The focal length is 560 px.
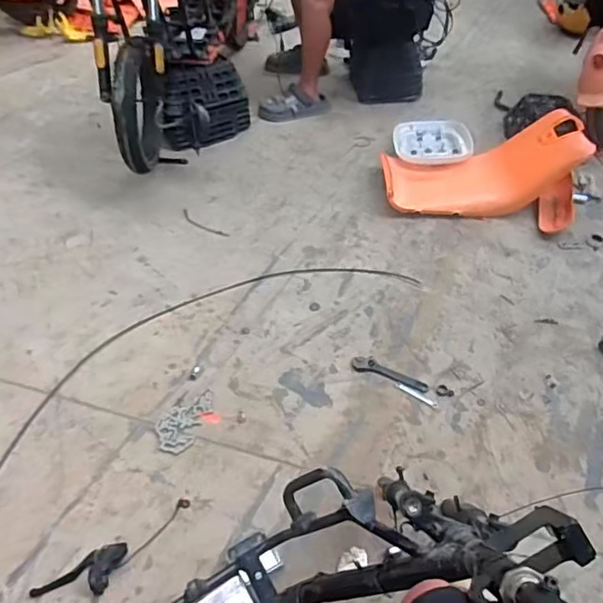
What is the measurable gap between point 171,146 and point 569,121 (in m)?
1.269

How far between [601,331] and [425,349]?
484 millimetres

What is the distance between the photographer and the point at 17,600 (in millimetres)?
1023

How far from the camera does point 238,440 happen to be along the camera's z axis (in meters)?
1.236

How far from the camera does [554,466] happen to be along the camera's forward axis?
115.6 cm

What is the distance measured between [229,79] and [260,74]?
441mm

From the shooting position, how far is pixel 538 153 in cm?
173.8

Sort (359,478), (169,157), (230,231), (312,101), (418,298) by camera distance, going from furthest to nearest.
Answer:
1. (312,101)
2. (169,157)
3. (230,231)
4. (418,298)
5. (359,478)

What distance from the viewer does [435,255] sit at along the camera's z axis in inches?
64.08

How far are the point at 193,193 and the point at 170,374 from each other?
73.1 centimetres

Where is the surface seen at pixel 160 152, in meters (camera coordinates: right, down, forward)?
(-0.447, -0.475, 1.935)

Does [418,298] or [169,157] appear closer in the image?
[418,298]

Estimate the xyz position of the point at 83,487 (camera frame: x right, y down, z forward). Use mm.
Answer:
(-438, 381, 1178)

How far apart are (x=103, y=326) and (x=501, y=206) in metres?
1.208

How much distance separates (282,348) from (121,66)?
0.890 metres

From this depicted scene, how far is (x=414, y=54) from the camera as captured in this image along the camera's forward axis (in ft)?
7.129

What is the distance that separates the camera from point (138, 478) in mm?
1182

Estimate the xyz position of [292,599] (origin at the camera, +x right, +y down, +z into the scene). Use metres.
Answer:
(-0.014, 0.486, 0.893)

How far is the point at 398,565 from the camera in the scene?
0.731 metres

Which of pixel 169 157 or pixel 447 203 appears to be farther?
pixel 169 157

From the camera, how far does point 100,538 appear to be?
109.2cm

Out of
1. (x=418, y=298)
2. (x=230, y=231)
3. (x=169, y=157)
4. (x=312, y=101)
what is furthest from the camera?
(x=312, y=101)

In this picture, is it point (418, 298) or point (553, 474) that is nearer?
point (553, 474)
